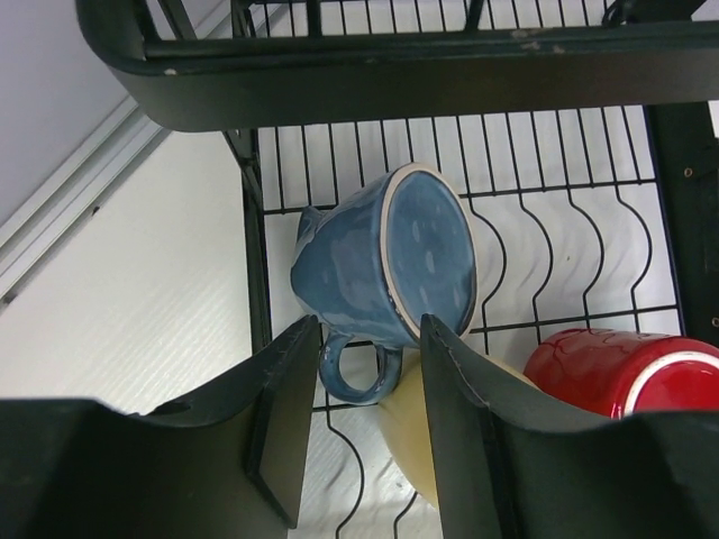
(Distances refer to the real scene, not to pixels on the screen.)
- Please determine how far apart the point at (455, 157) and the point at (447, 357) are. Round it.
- 0.24 meters
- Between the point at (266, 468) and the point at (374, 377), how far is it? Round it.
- 0.21 meters
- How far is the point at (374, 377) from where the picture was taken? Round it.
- 0.29 meters
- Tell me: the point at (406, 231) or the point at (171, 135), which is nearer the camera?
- The point at (406, 231)
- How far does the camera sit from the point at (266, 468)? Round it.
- 0.08 meters
